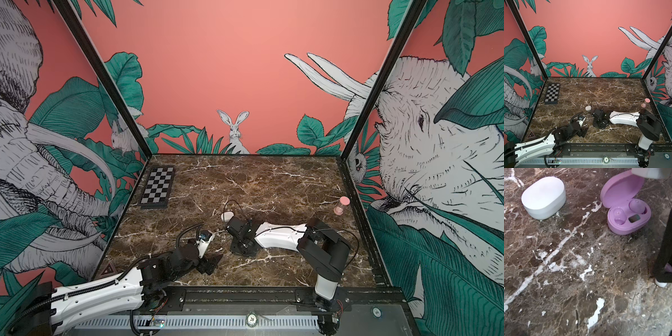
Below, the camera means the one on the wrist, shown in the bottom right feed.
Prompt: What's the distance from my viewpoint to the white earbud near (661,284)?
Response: The white earbud near (661,284) sits about 16.7 centimetres away.

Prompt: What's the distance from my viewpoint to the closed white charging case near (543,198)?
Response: The closed white charging case near (543,198) sits about 18.0 centimetres away.

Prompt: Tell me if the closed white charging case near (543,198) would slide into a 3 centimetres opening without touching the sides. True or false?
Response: false

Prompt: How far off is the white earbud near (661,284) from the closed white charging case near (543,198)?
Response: 17.3 centimetres

